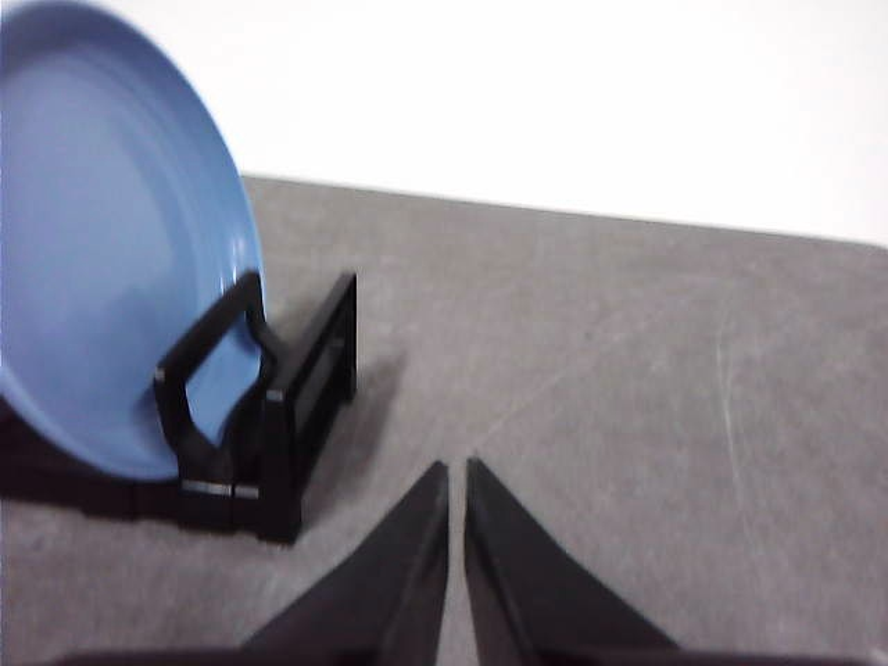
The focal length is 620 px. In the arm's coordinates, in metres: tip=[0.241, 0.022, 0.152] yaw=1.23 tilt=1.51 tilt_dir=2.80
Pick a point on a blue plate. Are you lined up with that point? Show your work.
Blue plate: pixel (128, 229)
Where the gripper would land if lowered straight down: below the image
Gap right in the image ≈ -0.156 m
Gap up in the image ≈ 0.191 m
Image right, in the arm's axes = (cos(yaw), sin(yaw)) = (cos(1.23), sin(1.23)) = (0.334, 0.942)
Image up, in the arm's axes = (-sin(yaw), cos(yaw)) = (-0.942, 0.334)
Move = gap right × image right + gap up × image up = -0.156 × (0.334, 0.942) + 0.191 × (-0.942, 0.334) = (-0.232, -0.083) m
Target = tip + move = (0.241, 0.022) + (-0.232, -0.083) = (0.009, -0.061) m
Length of the move = √((-0.232)² + (-0.083)²) = 0.246 m
Lined up (within 0.02 m)? 0.246 ≥ 0.02, so no
